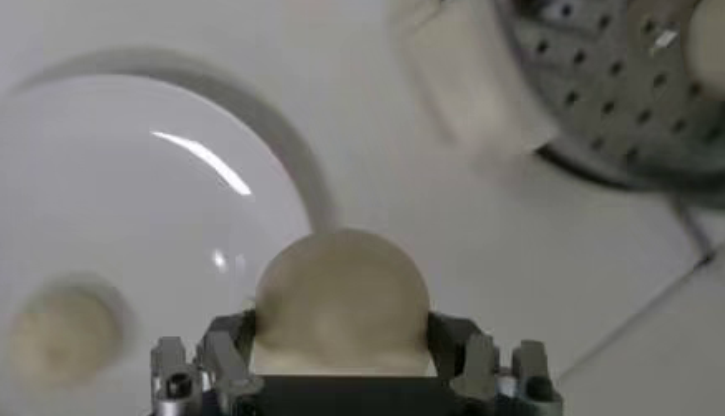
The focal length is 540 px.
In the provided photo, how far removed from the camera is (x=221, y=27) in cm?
42.7

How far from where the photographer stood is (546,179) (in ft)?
1.677

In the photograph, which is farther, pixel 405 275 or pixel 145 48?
pixel 145 48

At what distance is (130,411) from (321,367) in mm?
352

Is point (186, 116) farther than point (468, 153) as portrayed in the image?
No

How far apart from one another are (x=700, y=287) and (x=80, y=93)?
1.954 feet

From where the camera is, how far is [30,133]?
0.406 meters

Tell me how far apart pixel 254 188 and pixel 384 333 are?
0.258m

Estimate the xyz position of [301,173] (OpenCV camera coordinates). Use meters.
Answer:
(-0.054, -0.030, 0.465)

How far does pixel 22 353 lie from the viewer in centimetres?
43.0

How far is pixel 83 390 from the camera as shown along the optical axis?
0.464 metres

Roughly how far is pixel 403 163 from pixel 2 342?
0.380 m

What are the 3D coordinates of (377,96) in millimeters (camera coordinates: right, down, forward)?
(12, -95, 464)

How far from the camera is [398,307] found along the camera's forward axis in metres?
0.225

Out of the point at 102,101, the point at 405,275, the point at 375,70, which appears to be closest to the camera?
the point at 405,275

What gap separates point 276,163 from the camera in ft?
1.435

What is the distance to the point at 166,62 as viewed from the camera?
0.425 metres

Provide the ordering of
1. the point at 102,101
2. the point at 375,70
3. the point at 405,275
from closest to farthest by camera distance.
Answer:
1. the point at 405,275
2. the point at 102,101
3. the point at 375,70

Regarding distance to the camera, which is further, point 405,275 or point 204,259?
point 204,259

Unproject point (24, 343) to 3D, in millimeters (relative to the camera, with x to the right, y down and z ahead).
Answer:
(-282, 114, 430)

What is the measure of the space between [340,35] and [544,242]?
268 mm

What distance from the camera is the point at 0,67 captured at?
0.401 m

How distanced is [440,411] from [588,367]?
1.516ft
